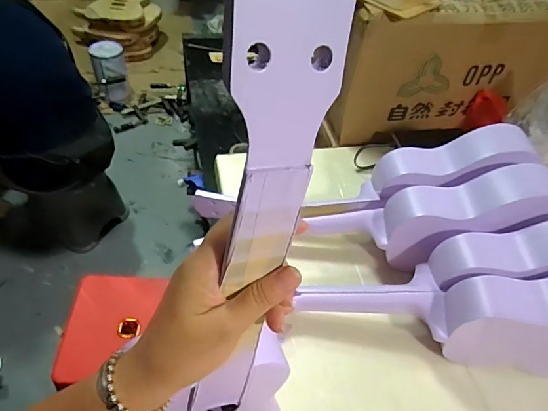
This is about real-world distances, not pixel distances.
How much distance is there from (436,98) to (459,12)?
174 millimetres

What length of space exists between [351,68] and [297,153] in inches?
29.22

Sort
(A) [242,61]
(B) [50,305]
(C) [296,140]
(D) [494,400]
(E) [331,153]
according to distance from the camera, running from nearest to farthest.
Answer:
(A) [242,61]
(C) [296,140]
(D) [494,400]
(E) [331,153]
(B) [50,305]

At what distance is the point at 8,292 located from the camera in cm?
148.4

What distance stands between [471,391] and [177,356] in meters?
0.545

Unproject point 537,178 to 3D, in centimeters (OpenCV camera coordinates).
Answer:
(39.4, -3.8, 66.7)

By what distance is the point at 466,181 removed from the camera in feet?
2.290

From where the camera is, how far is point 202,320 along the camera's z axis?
239 mm

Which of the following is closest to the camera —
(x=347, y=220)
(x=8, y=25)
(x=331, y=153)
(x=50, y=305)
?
(x=347, y=220)

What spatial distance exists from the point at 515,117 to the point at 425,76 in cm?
19.3

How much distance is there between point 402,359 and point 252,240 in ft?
1.660

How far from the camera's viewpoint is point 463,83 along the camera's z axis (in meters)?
0.958

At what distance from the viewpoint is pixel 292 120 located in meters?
0.202

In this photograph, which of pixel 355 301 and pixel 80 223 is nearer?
pixel 355 301

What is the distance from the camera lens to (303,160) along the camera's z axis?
0.701 ft

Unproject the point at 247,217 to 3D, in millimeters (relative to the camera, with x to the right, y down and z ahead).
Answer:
(-14, 7, 222)

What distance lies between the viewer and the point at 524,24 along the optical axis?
89.3 cm

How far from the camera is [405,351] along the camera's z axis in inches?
25.70

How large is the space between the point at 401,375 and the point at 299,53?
0.566 m

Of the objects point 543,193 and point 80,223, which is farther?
point 80,223

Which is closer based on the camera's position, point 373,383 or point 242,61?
point 242,61

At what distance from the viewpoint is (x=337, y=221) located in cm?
76.4

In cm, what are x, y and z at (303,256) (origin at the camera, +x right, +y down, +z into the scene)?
(5.1, 9.1, 76.1)
